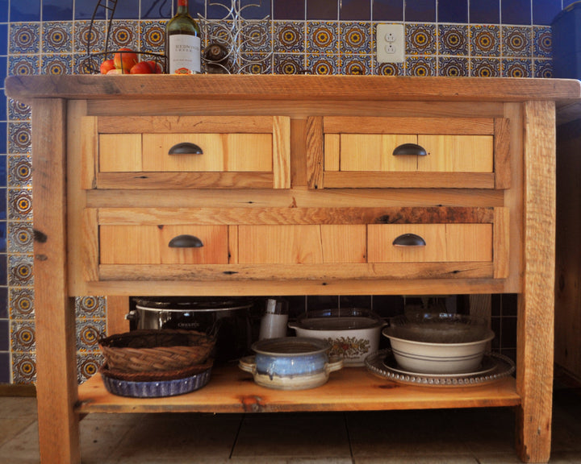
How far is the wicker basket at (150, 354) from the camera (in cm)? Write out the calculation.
Edges: (101, 350), (215, 345)
Actual span ≈ 25.7 cm
Apparent span = sqrt((215 - 101)^2 + (350 - 345)^2) = 114 px
Focal length ≈ 490 px
Distance from the camera = focal length * actual span / apparent span = 490 * 25.7 / 114 = 110.5 cm
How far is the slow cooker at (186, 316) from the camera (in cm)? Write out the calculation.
Edges: (125, 318), (251, 321)
Actual span ≈ 33.6 cm
Apparent span = sqrt((251 - 125)^2 + (321 - 318)^2) = 126 px
Distance from the camera = focal length * actual span / apparent span = 490 * 33.6 / 126 = 130.7 cm
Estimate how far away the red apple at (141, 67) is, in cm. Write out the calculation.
Edges: (129, 70), (152, 70)
Actual span ≈ 6.2 cm
Apparent span = 152 - 129 = 23 px
Distance from the camera = focal length * actual span / apparent span = 490 * 6.2 / 23 = 132.1 cm
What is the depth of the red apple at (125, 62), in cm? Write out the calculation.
Edges: (131, 49), (115, 68)
Actual span ≈ 7.2 cm
Apparent span = sqrt((131 - 115)^2 + (68 - 49)^2) = 25 px
Distance from the camera = focal length * actual span / apparent span = 490 * 7.2 / 25 = 141.1 cm
